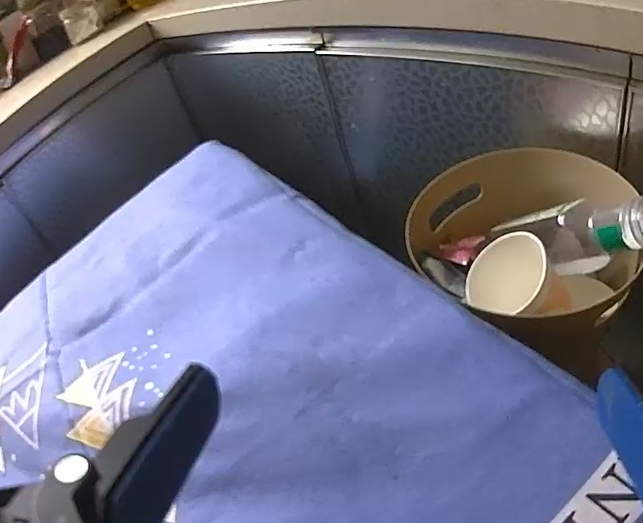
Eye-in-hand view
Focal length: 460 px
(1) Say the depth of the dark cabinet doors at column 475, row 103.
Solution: ~47.3 cm
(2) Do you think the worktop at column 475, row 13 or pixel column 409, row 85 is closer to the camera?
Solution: The worktop at column 475, row 13
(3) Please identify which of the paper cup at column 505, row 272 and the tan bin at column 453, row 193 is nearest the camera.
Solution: The paper cup
